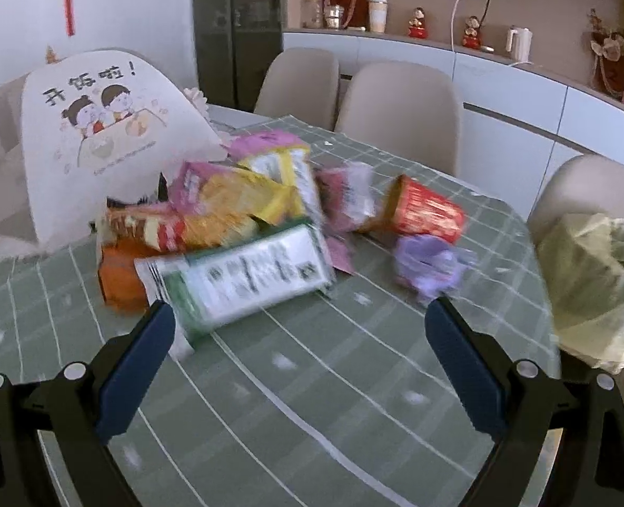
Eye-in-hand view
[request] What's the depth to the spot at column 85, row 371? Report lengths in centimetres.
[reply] 6.4 centimetres.
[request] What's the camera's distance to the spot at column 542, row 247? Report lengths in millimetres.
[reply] 403 millimetres.
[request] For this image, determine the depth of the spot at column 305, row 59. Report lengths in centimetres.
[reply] 108.6 centimetres.
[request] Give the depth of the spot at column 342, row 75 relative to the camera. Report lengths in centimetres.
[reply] 120.5 centimetres.
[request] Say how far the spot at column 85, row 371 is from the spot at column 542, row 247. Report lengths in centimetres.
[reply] 53.1 centimetres.
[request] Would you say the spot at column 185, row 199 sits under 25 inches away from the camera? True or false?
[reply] True.
